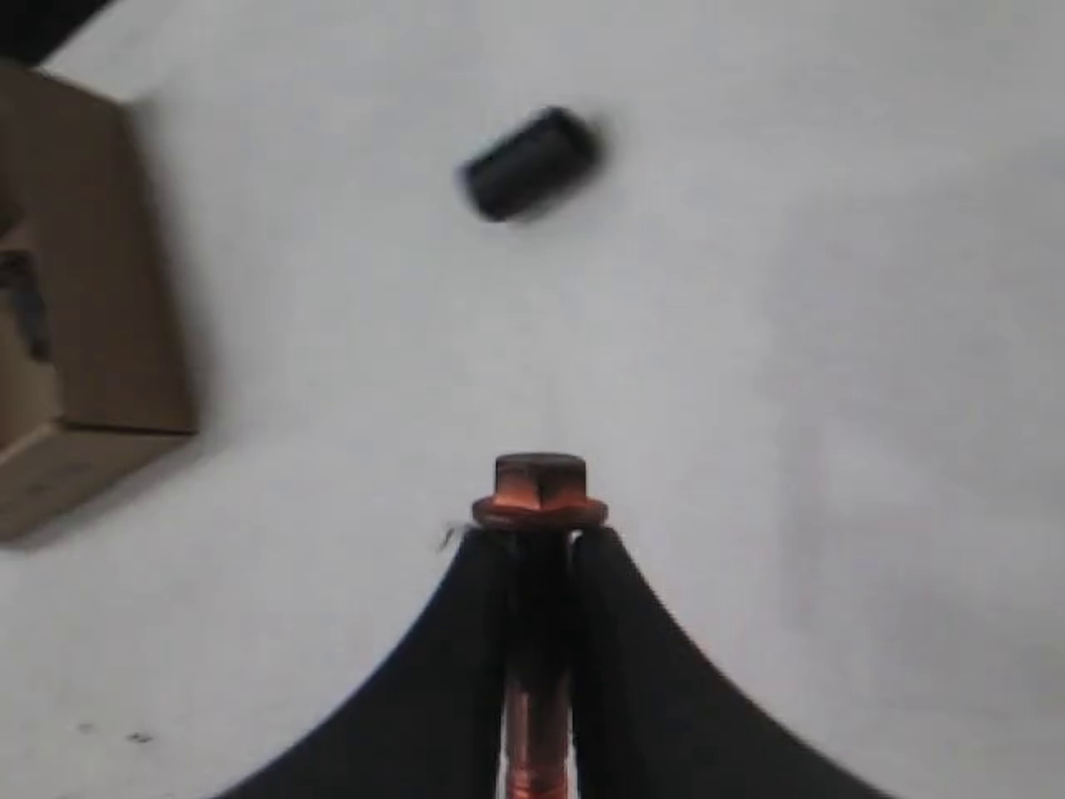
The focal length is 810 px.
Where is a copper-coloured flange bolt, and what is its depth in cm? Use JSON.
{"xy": [541, 486], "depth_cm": 10.9}
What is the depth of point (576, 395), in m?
0.193
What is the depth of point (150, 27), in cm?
28.7
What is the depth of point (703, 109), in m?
0.180
